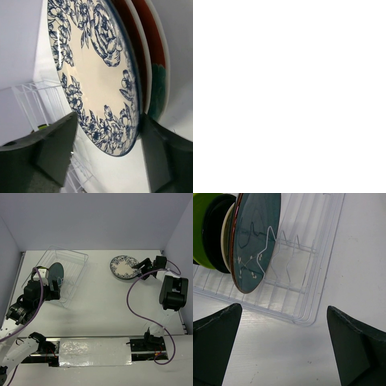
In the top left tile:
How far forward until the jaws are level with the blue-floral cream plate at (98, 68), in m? 0.075m.
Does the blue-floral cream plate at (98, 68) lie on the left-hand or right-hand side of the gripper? Left.
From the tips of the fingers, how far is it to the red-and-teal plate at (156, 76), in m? 0.057m.
